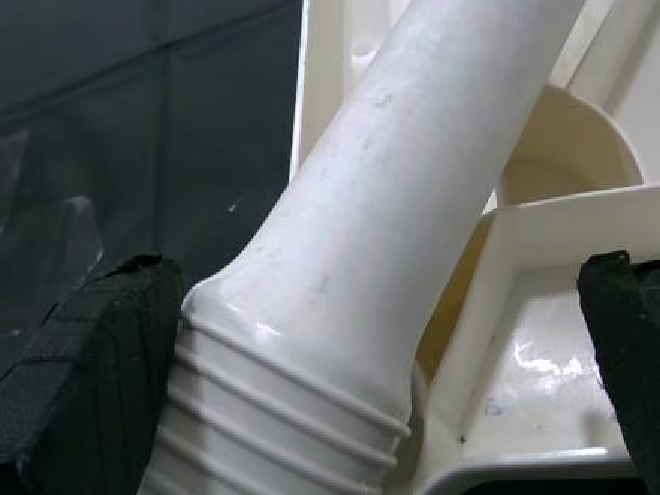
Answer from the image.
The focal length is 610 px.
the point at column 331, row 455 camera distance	0.09 meters
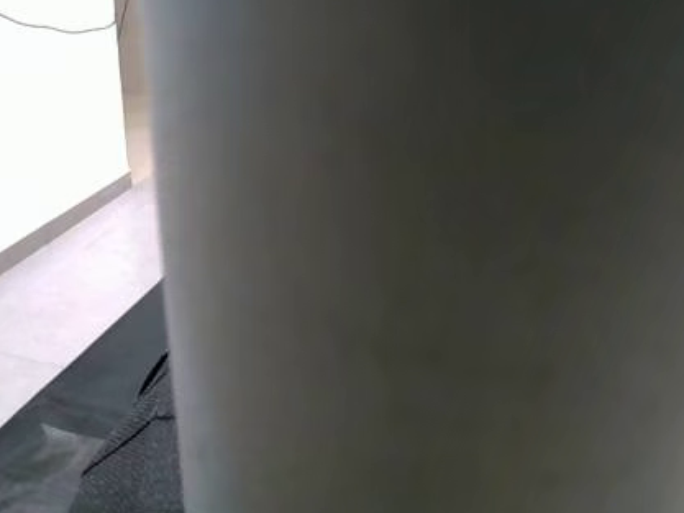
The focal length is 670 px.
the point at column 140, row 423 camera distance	0.08 meters
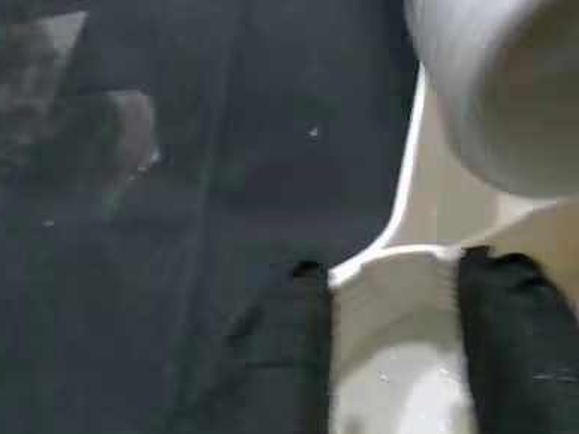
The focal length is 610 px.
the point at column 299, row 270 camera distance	0.09 meters
